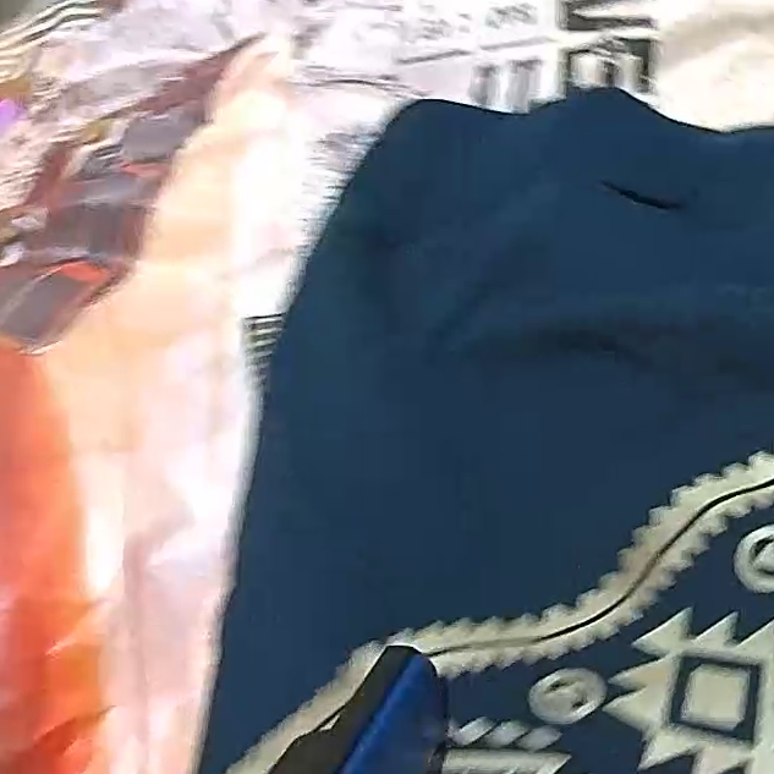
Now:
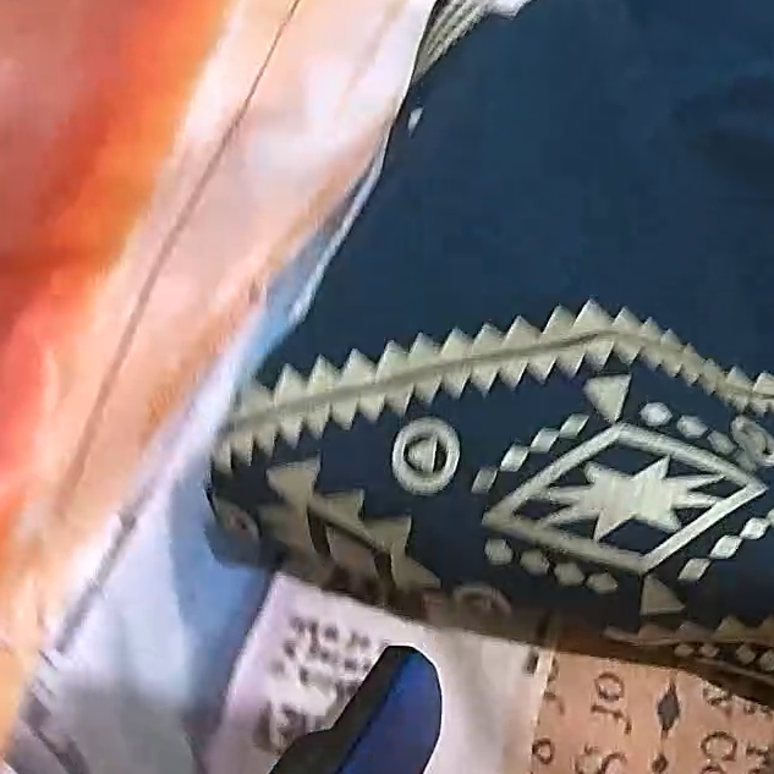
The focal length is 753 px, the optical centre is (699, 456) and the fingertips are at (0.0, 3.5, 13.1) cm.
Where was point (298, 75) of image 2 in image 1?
[163, 480]
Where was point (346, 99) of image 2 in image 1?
[213, 473]
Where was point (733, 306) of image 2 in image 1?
[533, 532]
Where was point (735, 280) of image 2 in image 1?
[527, 501]
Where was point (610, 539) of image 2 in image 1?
out of view
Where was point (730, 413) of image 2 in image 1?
[535, 676]
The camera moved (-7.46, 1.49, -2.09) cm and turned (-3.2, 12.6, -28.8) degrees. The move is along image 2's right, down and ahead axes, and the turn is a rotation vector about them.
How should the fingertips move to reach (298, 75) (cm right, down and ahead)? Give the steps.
Match in image 1: (163, 480)
Lens distortion: too large to triangulate
Depth: about 17.7 cm
Right of the camera: about -11.7 cm
Down from the camera: about -11.2 cm
Offset = (right, down, depth) - fingertips = (-11.7, -11.2, 17.7) - (0.0, 3.5, 13.1) = (-11.7, -14.7, 4.6) cm
Between the fingers? no
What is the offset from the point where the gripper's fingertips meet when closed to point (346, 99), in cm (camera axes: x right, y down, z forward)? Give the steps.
Match in image 1: (213, 473)
Lens distortion: too large to triangulate
Depth: about 19.1 cm
Right of the camera: about -10.7 cm
Down from the camera: about -10.8 cm
Offset = (right, down, depth) - fingertips = (-10.7, -10.8, 19.1) - (0.0, 3.5, 13.1) = (-10.7, -14.3, 6.0) cm
Between the fingers? no
